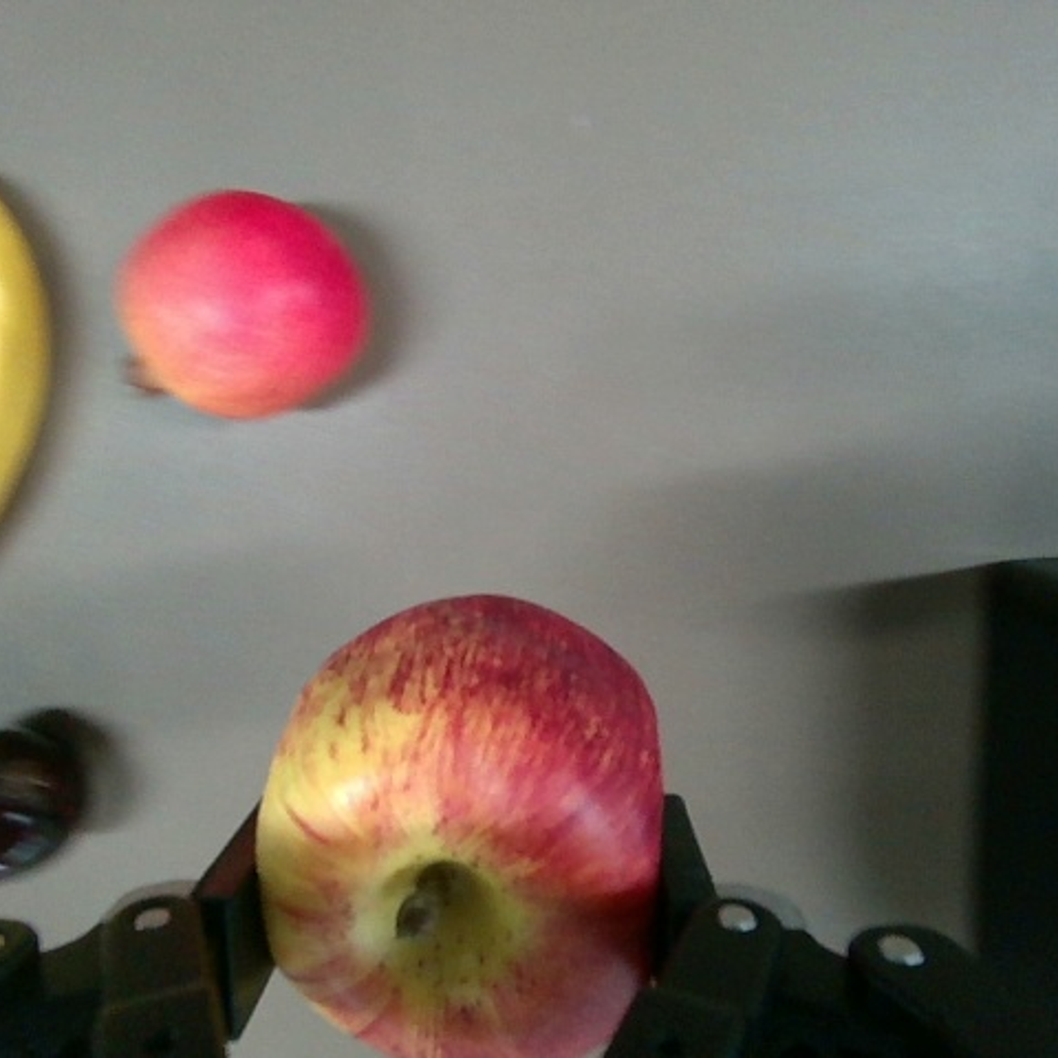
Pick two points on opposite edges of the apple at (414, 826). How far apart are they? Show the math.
True span: about 5.9 cm
Edges: (258, 826), (660, 826)
Apparent span = 660 - 258 = 402 px
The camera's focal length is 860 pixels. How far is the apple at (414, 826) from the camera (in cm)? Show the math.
Distance from the camera = focal length * true span / apparent span = 860 * 5.9 / 402 = 12.6 cm
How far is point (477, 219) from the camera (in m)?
0.32
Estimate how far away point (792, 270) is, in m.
0.32
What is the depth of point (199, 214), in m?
0.27
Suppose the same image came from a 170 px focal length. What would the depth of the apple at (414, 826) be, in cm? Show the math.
Distance from the camera = focal length * true span / apparent span = 170 * 5.9 / 402 = 2.5 cm
